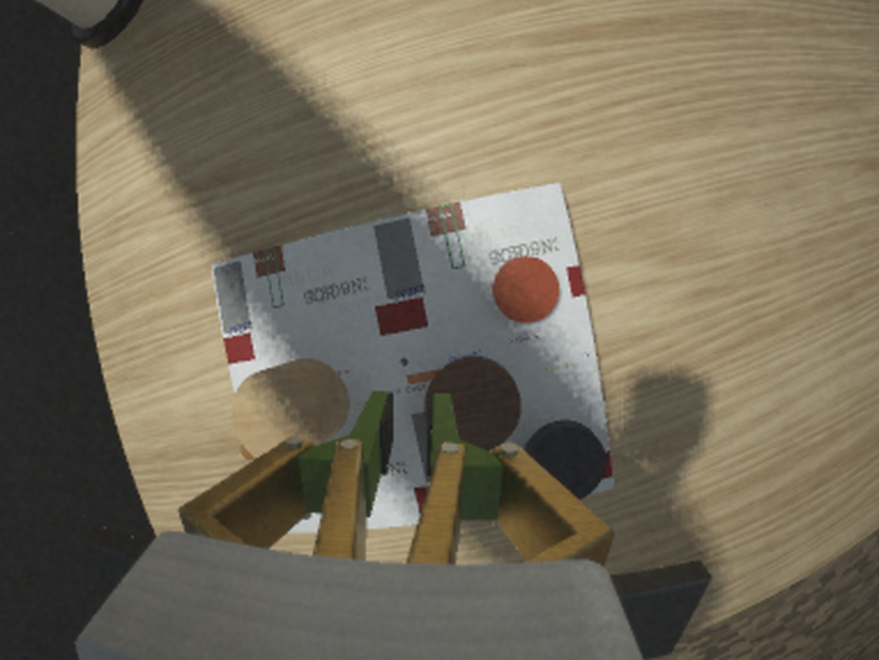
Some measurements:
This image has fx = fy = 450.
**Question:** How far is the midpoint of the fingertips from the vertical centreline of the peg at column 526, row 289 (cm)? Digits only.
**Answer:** 6.7

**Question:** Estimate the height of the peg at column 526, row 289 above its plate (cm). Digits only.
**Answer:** 0.6

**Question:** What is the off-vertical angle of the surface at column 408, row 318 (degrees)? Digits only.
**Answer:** 90

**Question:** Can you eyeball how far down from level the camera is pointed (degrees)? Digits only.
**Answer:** 84

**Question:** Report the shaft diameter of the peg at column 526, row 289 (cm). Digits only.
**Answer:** 3.5

